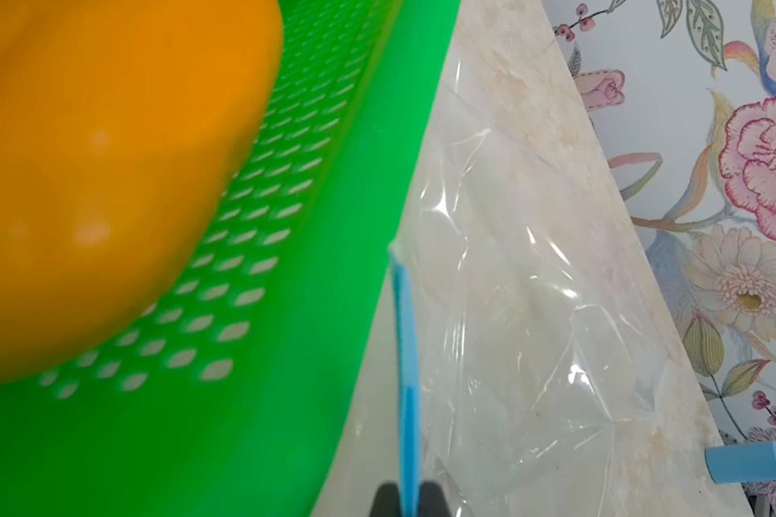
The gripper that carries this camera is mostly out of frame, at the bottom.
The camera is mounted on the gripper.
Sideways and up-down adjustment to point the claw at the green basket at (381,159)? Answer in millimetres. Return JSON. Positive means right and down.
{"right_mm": -6, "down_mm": -47}
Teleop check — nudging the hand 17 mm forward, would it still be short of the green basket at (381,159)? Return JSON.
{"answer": true}
